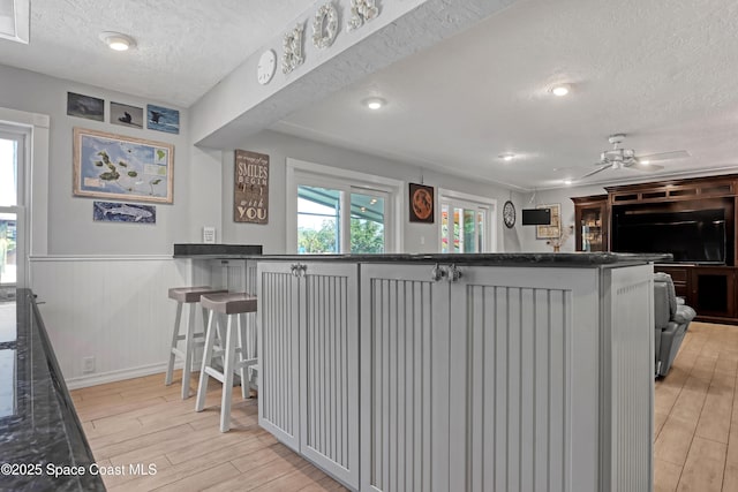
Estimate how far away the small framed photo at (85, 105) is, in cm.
303.9
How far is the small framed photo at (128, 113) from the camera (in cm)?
321.3
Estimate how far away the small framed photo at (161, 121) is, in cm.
340.0
